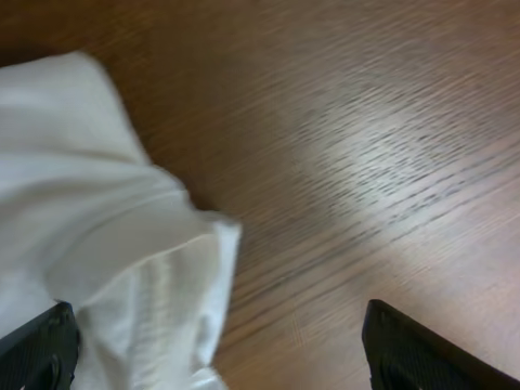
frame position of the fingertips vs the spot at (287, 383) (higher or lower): Higher.
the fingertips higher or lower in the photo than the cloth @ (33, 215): Lower.
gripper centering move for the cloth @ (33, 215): 6 cm to the left; 1 cm up.
